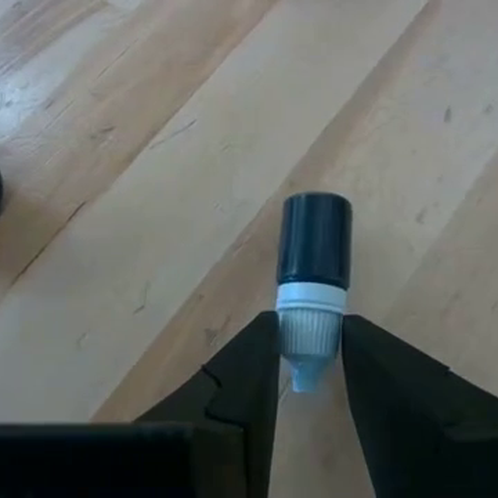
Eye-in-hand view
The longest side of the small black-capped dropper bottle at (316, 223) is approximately 5 centimeters.
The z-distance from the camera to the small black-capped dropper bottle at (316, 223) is 11 centimeters.
